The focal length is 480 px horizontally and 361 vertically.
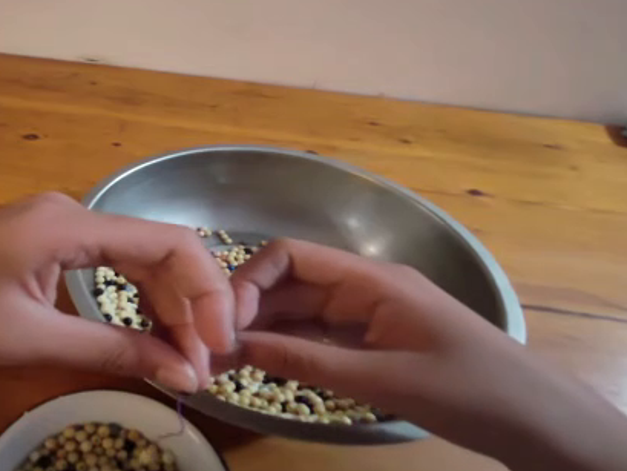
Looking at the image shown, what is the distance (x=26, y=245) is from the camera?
0.11 metres

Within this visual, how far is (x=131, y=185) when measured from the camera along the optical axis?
31.4cm

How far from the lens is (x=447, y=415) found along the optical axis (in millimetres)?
171

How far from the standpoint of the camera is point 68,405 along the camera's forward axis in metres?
0.23

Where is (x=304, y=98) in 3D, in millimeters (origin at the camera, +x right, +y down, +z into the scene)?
(-5, -225, 610)

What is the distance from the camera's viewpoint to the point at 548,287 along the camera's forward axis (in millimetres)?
470

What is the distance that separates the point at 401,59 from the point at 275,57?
158 mm

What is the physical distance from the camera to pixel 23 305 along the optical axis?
119 millimetres

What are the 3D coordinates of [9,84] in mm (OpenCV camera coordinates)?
(-341, -227, 461)

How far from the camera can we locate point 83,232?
0.403ft

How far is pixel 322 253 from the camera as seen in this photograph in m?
0.18

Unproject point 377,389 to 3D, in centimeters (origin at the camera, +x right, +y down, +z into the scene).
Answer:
(1.5, 5.9, 17.2)

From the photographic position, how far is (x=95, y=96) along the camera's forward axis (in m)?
0.50
